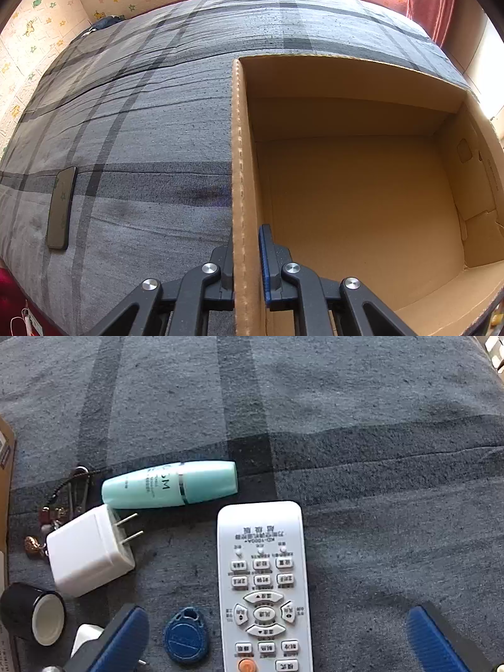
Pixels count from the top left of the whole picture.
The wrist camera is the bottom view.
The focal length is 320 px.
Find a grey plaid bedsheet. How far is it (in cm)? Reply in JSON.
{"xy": [312, 373], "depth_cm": 22.9}
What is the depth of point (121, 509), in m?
0.184
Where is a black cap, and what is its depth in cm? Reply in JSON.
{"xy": [31, 614], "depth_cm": 13.6}
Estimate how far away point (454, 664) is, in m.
0.076
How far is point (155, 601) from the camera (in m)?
0.173
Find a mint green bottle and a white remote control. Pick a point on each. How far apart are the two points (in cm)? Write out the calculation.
Mint green bottle: pixel (170, 483), depth ≈ 17.7 cm
White remote control: pixel (266, 616), depth ≈ 15.9 cm
Difference across the image ≈ 9.0 cm
Depth difference = 17.7 - 15.9 = 1.8 cm
Distance = sqrt(difference across the image^2 + depth difference^2) = sqrt(9.0^2 + 1.8^2) = 9.2 cm
